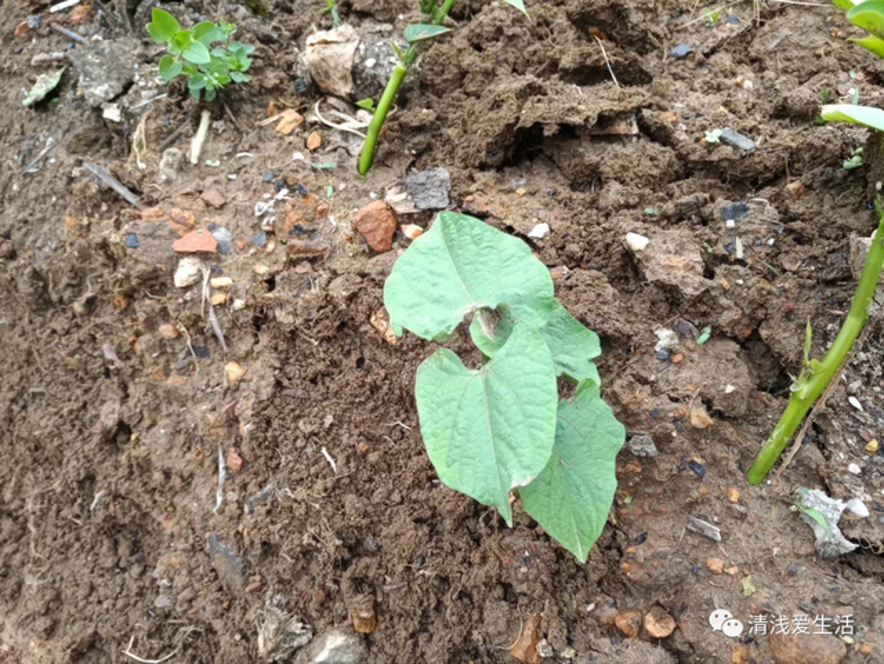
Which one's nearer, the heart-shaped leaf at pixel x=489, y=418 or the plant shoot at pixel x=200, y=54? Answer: Pretty sure it's the heart-shaped leaf.
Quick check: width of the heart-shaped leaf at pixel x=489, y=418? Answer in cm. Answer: Close to 5.9 cm.
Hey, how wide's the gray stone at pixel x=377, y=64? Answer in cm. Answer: I'd say 3.7 cm.
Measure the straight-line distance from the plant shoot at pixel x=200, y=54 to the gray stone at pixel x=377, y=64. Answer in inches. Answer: roughly 3.4 in
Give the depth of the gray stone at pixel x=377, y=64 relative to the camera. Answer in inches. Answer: Estimated at 17.6 in.
